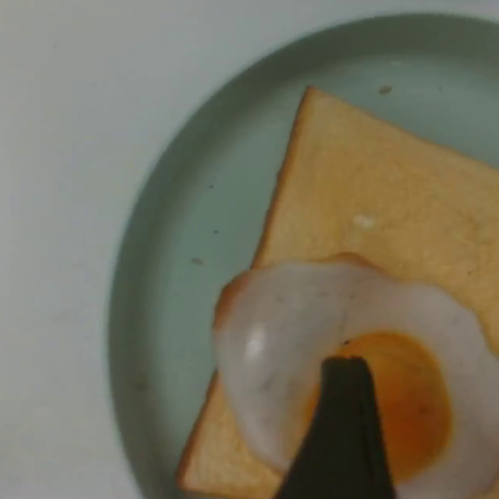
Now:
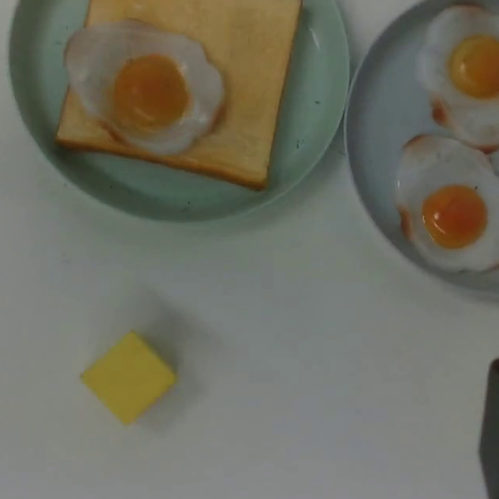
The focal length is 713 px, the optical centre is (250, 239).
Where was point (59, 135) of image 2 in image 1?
[189, 479]
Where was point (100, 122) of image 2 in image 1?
[274, 466]
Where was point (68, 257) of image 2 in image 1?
out of view
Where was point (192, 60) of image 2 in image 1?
[463, 347]
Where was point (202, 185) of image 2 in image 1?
out of view
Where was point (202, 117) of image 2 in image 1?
[474, 469]
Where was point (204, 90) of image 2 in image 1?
[482, 413]
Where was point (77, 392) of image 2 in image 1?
out of view
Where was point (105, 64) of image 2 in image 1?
[294, 344]
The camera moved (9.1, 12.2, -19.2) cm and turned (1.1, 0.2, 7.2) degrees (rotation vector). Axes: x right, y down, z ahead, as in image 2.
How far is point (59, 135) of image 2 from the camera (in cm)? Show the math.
Match in image 1: (189, 479)
Lens distortion: small
With the camera's turn undone = (189, 479) rotated by (-1.1, -0.2, -7.2) degrees = (218, 500)
Shift in y = 500 - 135 = 365 px
Pixels from centre = 500 - 239 = 261 px
Depth = (focal length × move down - pixels from centre × move ahead) / shift = (713 × 12.2 - 261 × (-19.2)) / 365 = (8698.6 - (-5011.2)) / 365 = 13709.8 / 365 = 37.6 cm
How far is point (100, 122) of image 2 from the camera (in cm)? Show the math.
Match in image 1: (274, 466)
Lens distortion: small
With the camera's turn undone = (274, 466) rotated by (-1.1, -0.2, -7.2) degrees = (301, 476)
Shift in y = 476 - 122 = 354 px
Pixels from centre = 476 - 239 = 237 px
Depth = (focal length × move down - pixels from centre × move ahead) / shift = (713 × 12.2 - 237 × (-19.2)) / 354 = (8698.6 - (-4550.4)) / 354 = 13249 / 354 = 37.4 cm
